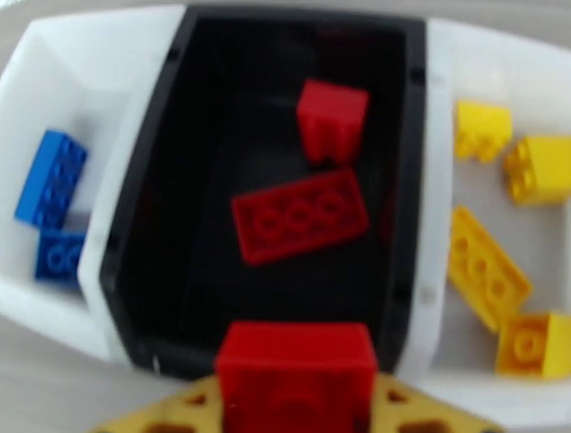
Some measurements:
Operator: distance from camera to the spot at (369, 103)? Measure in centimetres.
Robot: 21.3 cm.
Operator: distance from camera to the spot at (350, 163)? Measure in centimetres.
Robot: 22.3 cm.
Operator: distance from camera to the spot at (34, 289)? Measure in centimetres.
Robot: 19.7 cm.
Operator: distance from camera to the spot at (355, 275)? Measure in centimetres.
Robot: 21.6 cm.
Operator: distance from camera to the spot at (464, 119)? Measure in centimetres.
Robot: 19.9 cm.
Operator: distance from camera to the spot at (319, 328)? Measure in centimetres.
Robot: 8.7 cm.
